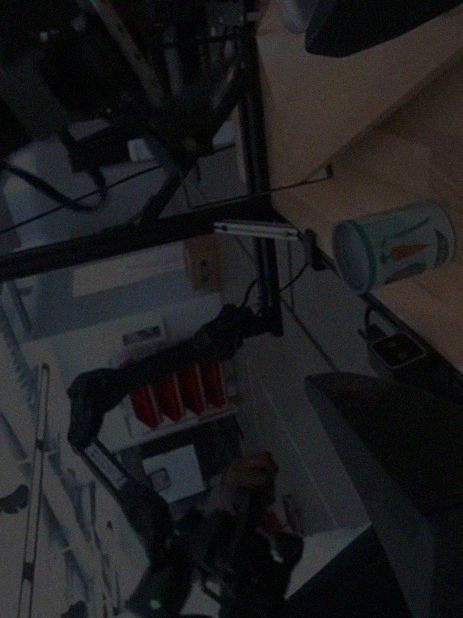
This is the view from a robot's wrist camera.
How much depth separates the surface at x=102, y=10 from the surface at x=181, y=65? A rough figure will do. 0.7 m
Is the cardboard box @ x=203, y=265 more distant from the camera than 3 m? yes
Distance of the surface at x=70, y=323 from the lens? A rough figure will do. 5.2 m
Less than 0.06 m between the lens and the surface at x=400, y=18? no
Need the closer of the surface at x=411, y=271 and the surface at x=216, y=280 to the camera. the surface at x=411, y=271
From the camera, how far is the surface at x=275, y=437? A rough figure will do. 4.5 m
